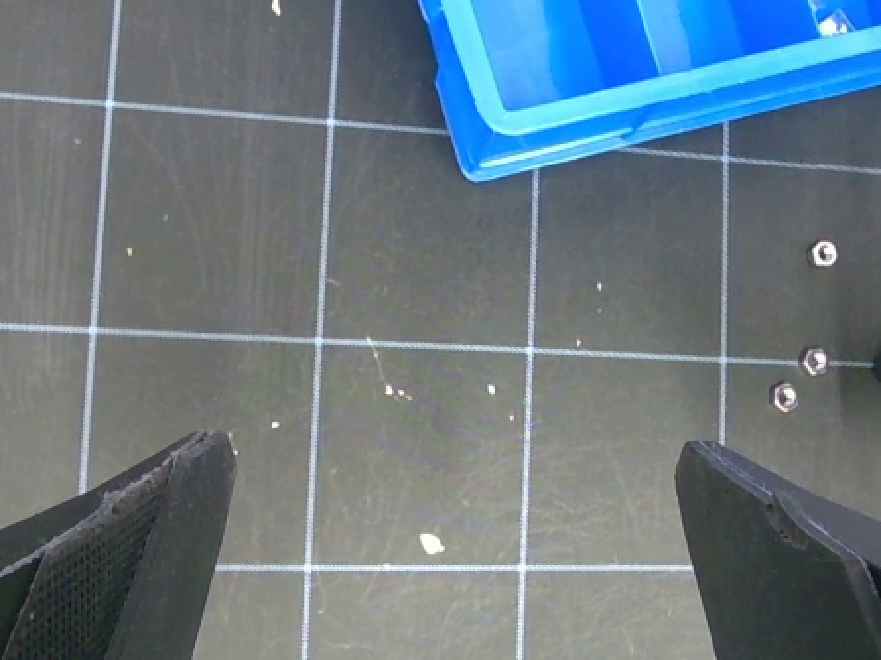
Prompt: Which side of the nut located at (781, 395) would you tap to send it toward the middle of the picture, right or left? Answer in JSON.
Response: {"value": "right"}

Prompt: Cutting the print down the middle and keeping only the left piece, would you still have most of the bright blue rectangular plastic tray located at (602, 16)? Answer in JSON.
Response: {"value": "no"}

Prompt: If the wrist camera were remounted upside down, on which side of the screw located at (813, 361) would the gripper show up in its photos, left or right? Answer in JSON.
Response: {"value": "right"}

